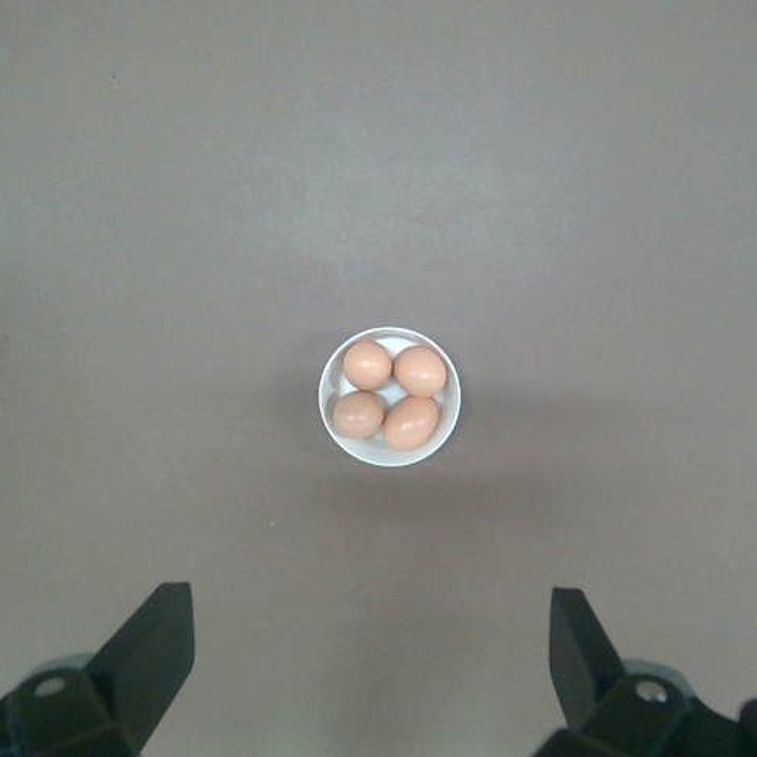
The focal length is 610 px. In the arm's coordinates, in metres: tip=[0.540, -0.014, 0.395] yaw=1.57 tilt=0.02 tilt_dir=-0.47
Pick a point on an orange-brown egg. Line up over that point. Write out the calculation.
Orange-brown egg: at (358, 413)
Where the gripper would land: (403, 394)
Offset right in the image ~ -0.037 m
Offset up in the image ~ -0.013 m
Image right, in the arm's axes = (cos(yaw), sin(yaw)) = (cos(1.57), sin(1.57)) = (0.001, 1.000)
Image up, in the arm's axes = (-sin(yaw), cos(yaw)) = (-1.000, 0.001)
Move = offset right * image right + offset up * image up = -0.037 * (0.001, 1.000) + (-0.013) * (-1.000, 0.001) = (0.013, -0.037) m
New position = tip + move = (0.540, -0.014) + (0.013, -0.037) = (0.553, -0.051) m
Distance to move = sqrt(0.013**2 + (-0.037)**2) = 0.039 m
Already lined up (within 0.02 m)? 0.039 >= 0.02, so no
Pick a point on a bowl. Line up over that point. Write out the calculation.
Bowl: at (372, 450)
Where the gripper would land: (403, 394)
Offset right in the image ~ -0.027 m
Offset up in the image ~ -0.048 m
Image right, in the arm's axes = (cos(yaw), sin(yaw)) = (cos(1.57), sin(1.57)) = (0.001, 1.000)
Image up, in the arm's axes = (-sin(yaw), cos(yaw)) = (-1.000, 0.001)
Move = offset right * image right + offset up * image up = -0.027 * (0.001, 1.000) + (-0.048) * (-1.000, 0.001) = (0.048, -0.027) m
New position = tip + move = (0.540, -0.014) + (0.048, -0.027) = (0.588, -0.041) m
Distance to move = sqrt(0.048**2 + (-0.027)**2) = 0.055 m
Already lined up (within 0.02 m)? 0.055 >= 0.02, so no
